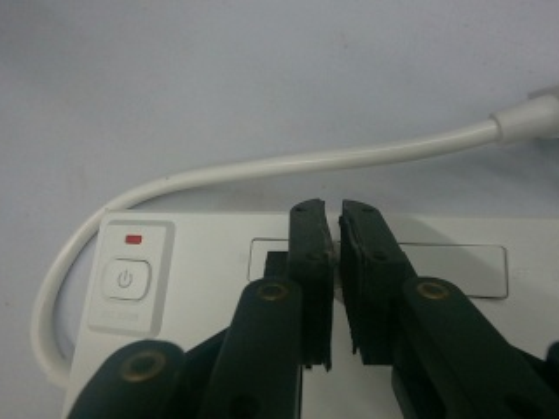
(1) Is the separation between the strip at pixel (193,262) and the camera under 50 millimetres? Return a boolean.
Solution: False
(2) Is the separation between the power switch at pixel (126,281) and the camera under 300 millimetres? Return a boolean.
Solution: True
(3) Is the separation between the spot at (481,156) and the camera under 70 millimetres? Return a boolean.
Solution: False
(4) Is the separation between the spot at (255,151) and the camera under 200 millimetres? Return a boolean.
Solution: True
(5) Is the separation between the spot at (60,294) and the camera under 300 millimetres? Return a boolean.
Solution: True
